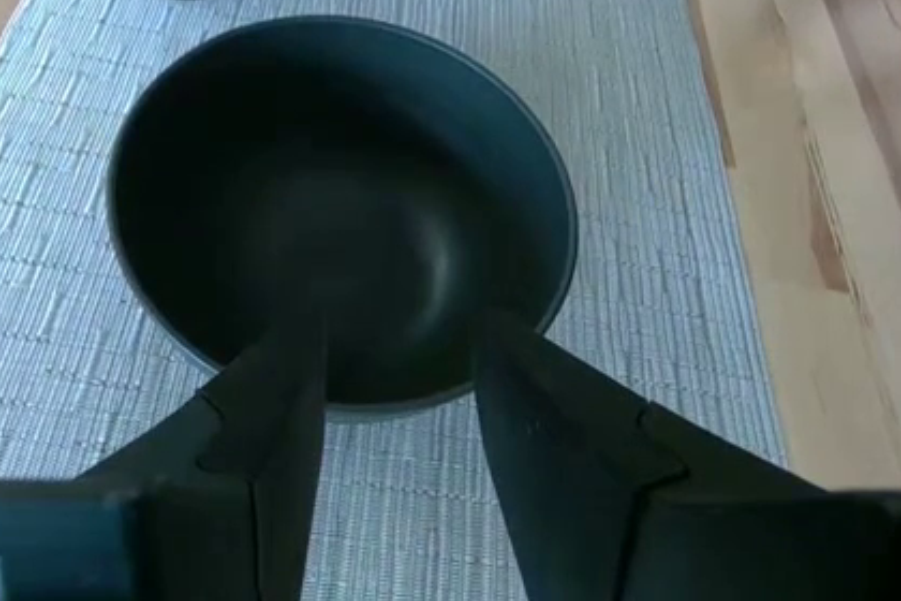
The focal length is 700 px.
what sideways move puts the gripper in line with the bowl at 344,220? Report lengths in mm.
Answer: 14 left
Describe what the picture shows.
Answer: A dark, empty bowl sits on a light blue-grey woven mat over a wooden surface, with two black gripper fingers reaching toward it.
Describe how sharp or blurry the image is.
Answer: Somewhat soft and slightly blurry
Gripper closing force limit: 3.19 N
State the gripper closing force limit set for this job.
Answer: 3.19 N
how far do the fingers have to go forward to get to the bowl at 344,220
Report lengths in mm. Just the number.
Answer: 179
